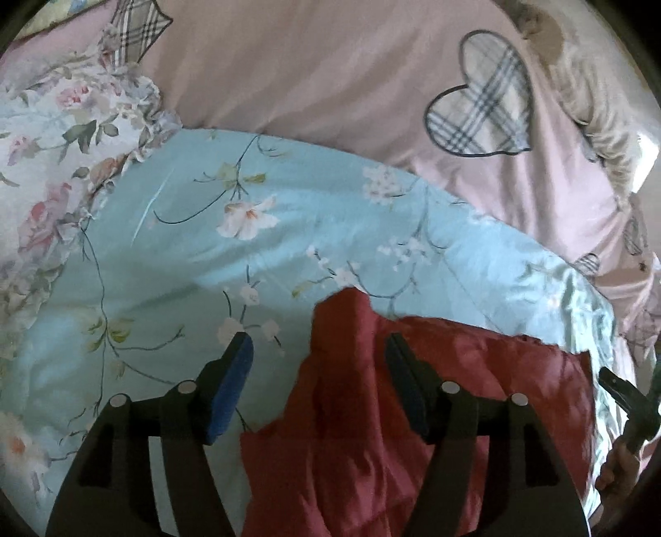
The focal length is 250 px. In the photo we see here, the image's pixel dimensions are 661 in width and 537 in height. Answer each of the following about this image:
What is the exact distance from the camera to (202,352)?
0.674 feet

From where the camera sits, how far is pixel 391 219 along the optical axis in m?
0.320

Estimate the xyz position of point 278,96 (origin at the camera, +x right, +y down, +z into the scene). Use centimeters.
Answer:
(-5.4, -23.3, 28.1)

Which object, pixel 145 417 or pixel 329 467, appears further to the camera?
pixel 329 467

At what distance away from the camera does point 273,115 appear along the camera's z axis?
1.000ft

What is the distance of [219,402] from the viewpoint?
0.229ft

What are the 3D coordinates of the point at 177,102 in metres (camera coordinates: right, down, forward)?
(-0.224, -0.264, 0.291)

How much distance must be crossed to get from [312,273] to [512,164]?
35.6 cm

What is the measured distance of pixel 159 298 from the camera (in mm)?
216

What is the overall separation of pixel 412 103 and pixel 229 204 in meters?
0.263

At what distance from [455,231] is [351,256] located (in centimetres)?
17.3

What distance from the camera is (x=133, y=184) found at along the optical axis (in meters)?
0.262

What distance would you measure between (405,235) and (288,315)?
7.27 inches

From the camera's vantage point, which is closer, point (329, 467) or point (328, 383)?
point (329, 467)

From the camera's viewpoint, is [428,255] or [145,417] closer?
[145,417]

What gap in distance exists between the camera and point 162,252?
0.238 meters

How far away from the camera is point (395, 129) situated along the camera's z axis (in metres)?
0.296

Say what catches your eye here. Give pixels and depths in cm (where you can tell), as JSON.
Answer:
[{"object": "large red quilted garment", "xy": [410, 437]}, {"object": "white floral ruffled cloth", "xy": [62, 144]}, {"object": "light blue floral quilt", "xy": [206, 247], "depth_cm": 25.4}]
